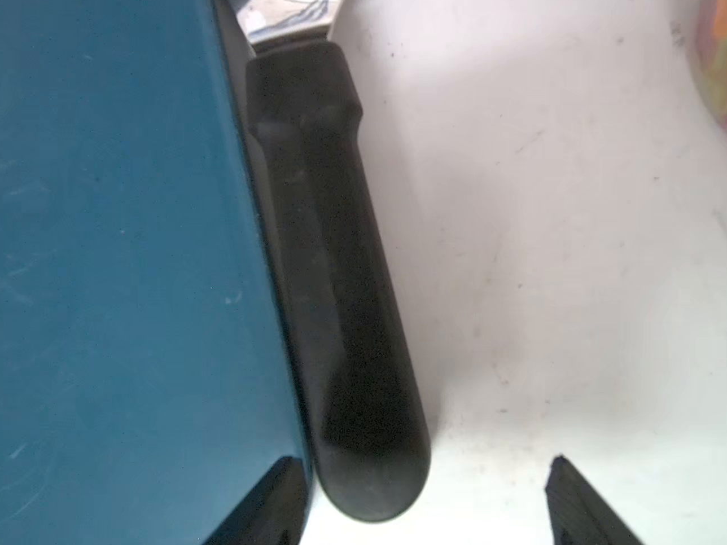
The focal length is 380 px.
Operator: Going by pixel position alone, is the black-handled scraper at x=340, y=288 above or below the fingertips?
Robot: above
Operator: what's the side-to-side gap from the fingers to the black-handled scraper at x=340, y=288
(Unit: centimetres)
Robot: 2.2cm to the left
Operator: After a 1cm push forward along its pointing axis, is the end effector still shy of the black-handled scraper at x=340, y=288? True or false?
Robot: true
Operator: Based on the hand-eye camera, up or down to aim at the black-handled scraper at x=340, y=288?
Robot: up
